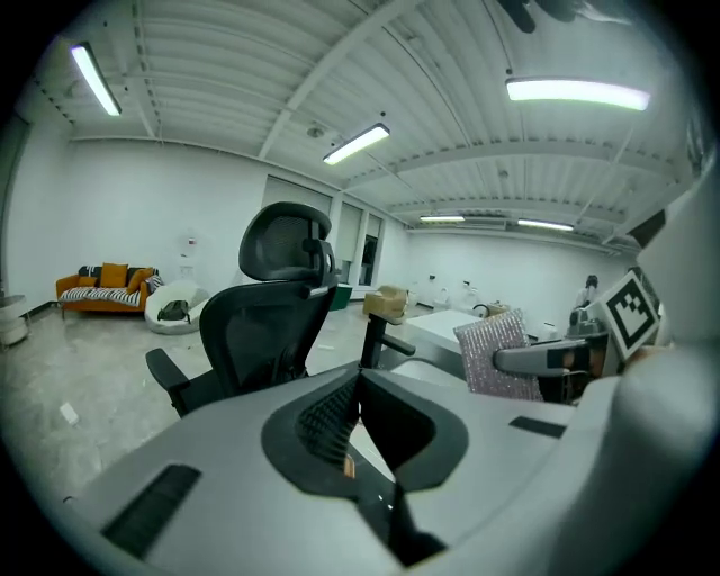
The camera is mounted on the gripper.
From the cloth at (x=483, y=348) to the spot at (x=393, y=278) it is 17 feet.
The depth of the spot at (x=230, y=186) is 7 feet.
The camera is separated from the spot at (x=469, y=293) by 14 feet.
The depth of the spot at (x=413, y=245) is 17 feet.
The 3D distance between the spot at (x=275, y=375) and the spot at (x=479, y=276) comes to 17 feet.
